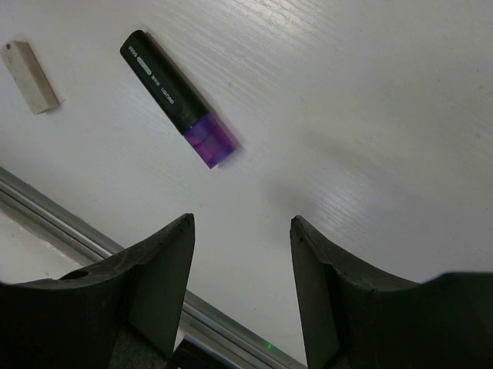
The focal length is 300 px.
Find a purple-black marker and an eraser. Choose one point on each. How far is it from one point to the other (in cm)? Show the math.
Purple-black marker: at (170, 90), depth ~ 20.6 cm
Eraser: at (16, 53), depth ~ 23.3 cm
Gap in the image plane ~ 13.3 cm
Depth gap = 23.3 - 20.6 = 2.7 cm
Total distance = sqrt(gap in the image plane**2 + depth gap**2) = sqrt(13.3**2 + 2.7**2) = 13.6 cm
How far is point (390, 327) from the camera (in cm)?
4.7
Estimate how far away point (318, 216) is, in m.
0.226
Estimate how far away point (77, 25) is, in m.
0.221
